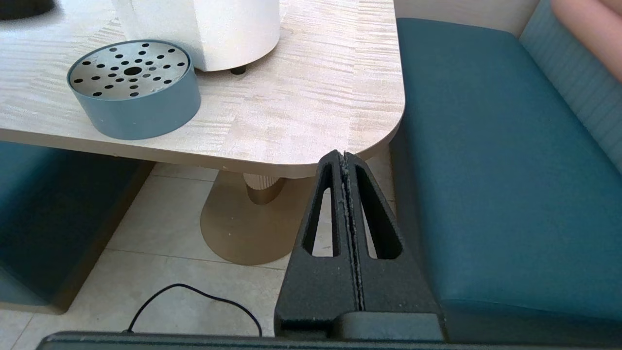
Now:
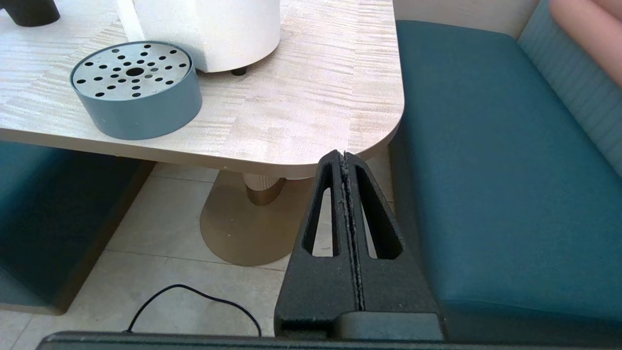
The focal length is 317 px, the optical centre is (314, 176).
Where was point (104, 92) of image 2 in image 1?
[101, 92]
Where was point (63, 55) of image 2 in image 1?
[61, 54]
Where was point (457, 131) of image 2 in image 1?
[458, 129]
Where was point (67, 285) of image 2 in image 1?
[67, 284]
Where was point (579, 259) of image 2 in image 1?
[581, 259]
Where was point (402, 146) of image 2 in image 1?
[403, 144]
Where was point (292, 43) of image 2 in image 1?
[292, 41]
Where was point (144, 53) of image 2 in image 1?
[142, 52]
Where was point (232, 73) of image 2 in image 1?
[231, 72]
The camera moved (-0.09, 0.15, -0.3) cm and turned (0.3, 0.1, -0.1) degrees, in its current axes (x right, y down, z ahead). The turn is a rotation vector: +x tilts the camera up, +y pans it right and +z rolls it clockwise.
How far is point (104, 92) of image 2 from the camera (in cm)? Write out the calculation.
In image 1: (101, 92)
Lens distortion: small
With the camera's turn undone = (101, 92) rotated by (-0.3, -0.1, 0.1) degrees = (101, 93)
Parallax in x = 101 - 104 = -3 px, too small to triangulate
Estimated depth ≈ 30.8 cm
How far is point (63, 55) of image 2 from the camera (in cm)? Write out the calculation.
In image 1: (61, 54)
Lens distortion: small
With the camera's turn undone = (61, 54) rotated by (-0.3, -0.1, 0.1) degrees = (61, 55)
Parallax in x = 61 - 63 = -2 px, too small to triangulate
Estimated depth ≈ 43.8 cm
